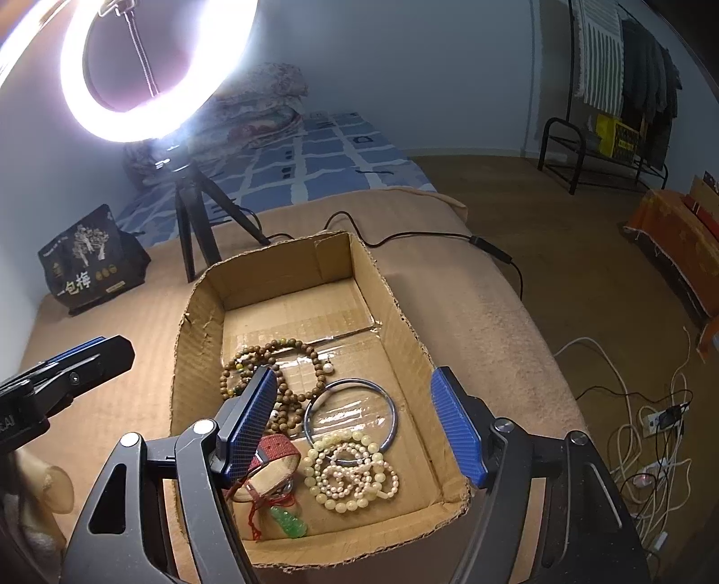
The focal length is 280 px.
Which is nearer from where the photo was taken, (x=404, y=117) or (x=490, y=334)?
(x=490, y=334)

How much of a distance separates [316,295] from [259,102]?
850mm

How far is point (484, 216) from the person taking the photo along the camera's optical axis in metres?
0.963

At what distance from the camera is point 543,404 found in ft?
0.616

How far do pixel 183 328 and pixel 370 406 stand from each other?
173mm

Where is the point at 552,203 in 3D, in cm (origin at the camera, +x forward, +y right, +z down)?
(101.9, 95.1, -45.9)

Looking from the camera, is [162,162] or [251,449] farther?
[162,162]

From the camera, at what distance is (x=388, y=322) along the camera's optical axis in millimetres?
220

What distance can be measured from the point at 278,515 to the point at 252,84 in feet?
3.440

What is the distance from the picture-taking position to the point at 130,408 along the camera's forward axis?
0.215 metres

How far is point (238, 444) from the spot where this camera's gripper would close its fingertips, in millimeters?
69

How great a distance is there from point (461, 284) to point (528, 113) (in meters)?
1.811

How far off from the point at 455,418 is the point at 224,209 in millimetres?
334

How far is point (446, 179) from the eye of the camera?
1.202m

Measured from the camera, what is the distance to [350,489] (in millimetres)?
158

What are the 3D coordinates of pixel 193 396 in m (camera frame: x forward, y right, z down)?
(0.182, -0.127, 0.077)

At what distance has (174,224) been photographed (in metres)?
0.516

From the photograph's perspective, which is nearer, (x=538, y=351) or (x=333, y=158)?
(x=538, y=351)

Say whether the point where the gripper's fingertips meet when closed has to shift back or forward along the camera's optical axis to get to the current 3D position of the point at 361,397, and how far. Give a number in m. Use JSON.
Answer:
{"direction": "forward", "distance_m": 0.082}

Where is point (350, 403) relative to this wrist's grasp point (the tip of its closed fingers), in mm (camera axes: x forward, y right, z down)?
(79, -4, 46)

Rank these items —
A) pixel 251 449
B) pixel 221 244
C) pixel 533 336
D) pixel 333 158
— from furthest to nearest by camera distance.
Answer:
pixel 333 158, pixel 221 244, pixel 533 336, pixel 251 449

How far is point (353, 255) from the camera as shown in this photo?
0.281m

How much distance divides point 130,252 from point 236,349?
294 millimetres

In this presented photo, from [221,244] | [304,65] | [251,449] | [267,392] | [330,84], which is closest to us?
[251,449]

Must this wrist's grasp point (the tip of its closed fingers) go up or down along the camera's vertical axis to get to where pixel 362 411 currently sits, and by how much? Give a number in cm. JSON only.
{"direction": "down", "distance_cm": 5.1}

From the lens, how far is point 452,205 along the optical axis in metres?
0.429

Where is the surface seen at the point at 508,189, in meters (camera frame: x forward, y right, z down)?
(1.116, 0.747, -0.531)
